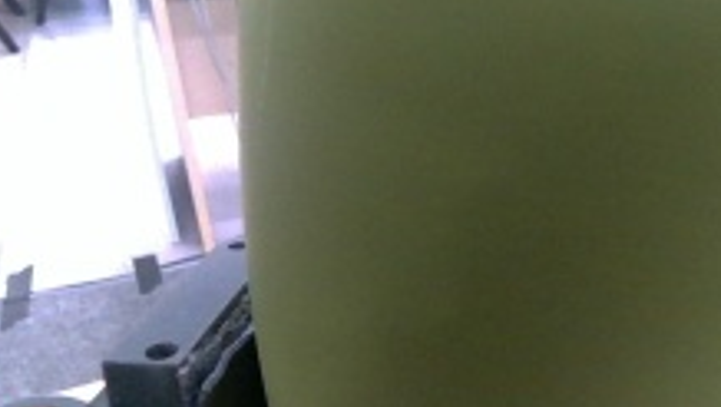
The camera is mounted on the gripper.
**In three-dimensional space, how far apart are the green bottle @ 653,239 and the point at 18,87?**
roughly 2.88 metres

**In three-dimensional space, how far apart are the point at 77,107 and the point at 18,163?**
roughly 0.40 metres

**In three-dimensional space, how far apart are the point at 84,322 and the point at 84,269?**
roughly 0.19 metres

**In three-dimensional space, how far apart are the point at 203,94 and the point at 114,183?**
roughly 0.54 metres

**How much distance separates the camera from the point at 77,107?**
roughly 2.49 metres

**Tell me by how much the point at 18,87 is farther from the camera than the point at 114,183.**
roughly 0.64 metres

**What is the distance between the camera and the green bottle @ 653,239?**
roughly 0.05 metres

